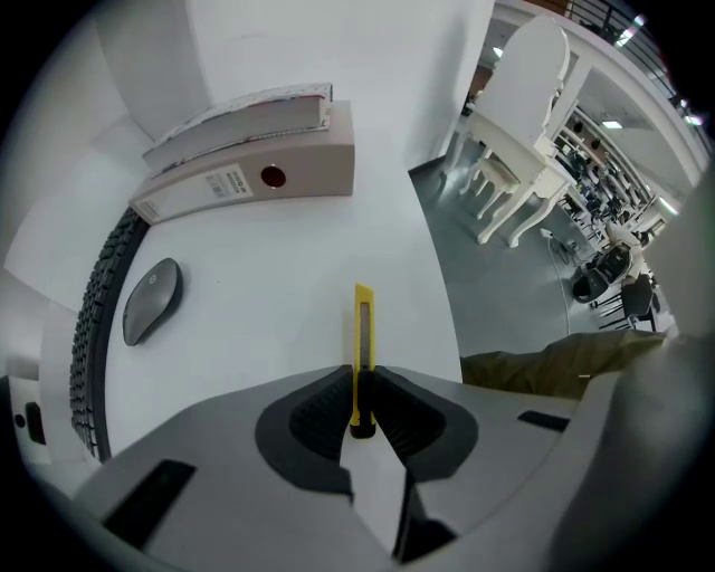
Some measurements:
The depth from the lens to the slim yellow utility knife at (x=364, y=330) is 10.9 centimeters.
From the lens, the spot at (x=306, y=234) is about 14.7 centimeters away.
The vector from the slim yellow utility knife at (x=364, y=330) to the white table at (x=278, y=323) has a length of 6.2 centimeters.
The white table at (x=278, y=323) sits 11.4 centimeters from the camera.
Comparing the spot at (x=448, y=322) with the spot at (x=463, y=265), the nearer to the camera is the spot at (x=448, y=322).
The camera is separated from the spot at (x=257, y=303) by 11.8 centimeters.
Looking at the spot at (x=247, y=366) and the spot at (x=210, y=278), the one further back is the spot at (x=210, y=278).
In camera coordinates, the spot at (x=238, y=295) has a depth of 11.9 centimeters.
